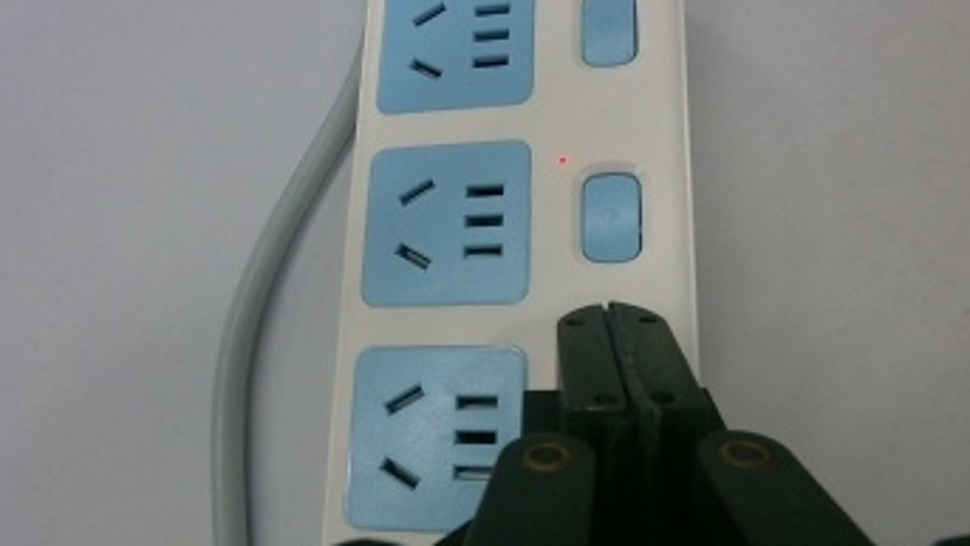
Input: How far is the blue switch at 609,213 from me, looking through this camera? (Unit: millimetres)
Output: Roughly 121 millimetres.
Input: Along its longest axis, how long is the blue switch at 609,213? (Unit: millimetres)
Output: Roughly 18 millimetres.
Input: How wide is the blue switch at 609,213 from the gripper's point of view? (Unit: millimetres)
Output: Roughly 12 millimetres.
